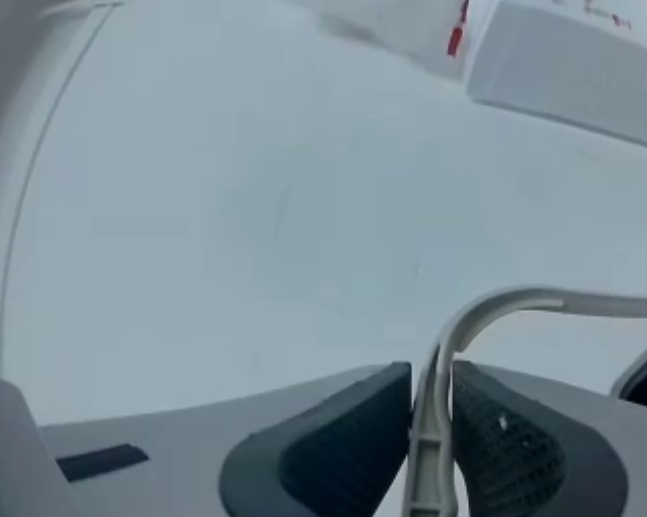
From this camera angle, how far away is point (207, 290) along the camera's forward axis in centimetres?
61.8

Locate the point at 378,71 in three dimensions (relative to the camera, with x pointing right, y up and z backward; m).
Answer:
(0.103, 0.420, -0.612)

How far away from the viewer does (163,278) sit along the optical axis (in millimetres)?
638

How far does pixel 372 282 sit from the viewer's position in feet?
1.848

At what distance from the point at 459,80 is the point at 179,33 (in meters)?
0.763

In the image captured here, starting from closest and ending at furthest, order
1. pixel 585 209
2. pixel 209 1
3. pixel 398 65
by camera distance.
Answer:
pixel 585 209 < pixel 398 65 < pixel 209 1

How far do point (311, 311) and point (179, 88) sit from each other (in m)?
0.615

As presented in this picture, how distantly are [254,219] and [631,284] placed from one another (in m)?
0.827

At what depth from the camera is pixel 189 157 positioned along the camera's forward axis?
2.175 feet

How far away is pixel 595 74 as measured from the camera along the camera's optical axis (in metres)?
0.351

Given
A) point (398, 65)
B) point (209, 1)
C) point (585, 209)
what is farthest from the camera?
point (209, 1)

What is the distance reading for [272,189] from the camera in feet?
2.031

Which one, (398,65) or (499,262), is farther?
(398,65)

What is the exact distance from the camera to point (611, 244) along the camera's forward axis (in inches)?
18.68

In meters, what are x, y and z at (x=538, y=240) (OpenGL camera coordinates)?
(0.423, 0.027, -0.511)

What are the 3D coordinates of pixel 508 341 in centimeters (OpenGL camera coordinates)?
(33.4, -16.9, -50.2)

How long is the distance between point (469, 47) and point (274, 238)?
0.538 meters

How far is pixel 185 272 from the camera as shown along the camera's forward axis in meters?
0.630

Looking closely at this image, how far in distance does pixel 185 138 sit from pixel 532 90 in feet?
2.498

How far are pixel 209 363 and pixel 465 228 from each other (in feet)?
1.820

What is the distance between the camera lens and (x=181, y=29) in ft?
2.395

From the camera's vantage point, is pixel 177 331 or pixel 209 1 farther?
pixel 209 1

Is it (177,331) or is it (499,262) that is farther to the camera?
(177,331)
